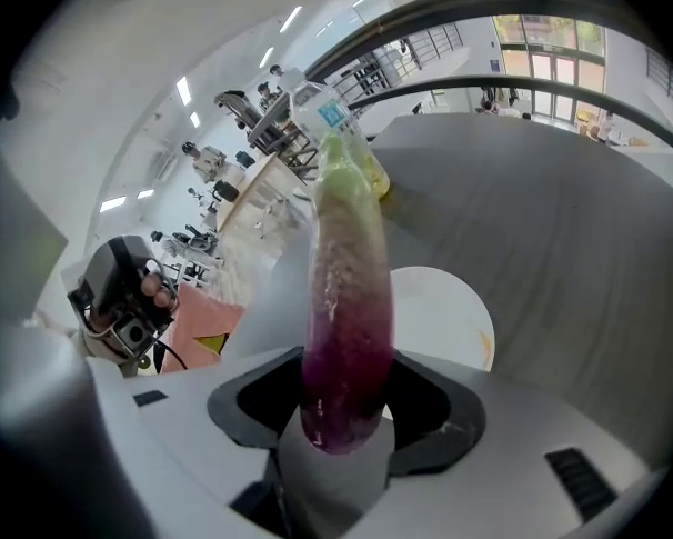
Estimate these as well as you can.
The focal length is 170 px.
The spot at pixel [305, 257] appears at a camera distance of 0.314 m.
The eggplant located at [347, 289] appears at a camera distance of 0.068 m.
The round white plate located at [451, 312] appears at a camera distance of 0.130 m.
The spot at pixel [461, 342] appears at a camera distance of 0.120 m.
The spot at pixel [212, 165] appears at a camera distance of 1.520 m.
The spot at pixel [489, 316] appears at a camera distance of 0.112 m.
